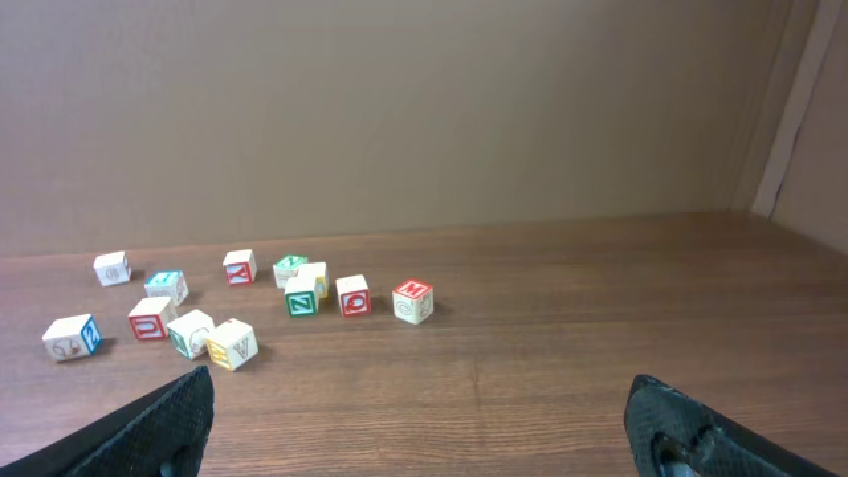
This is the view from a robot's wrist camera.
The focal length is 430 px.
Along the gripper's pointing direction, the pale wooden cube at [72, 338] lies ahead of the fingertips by two hundred forty-four millimetres.
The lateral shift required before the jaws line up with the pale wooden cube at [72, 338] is three hundred twenty-two millimetres left.
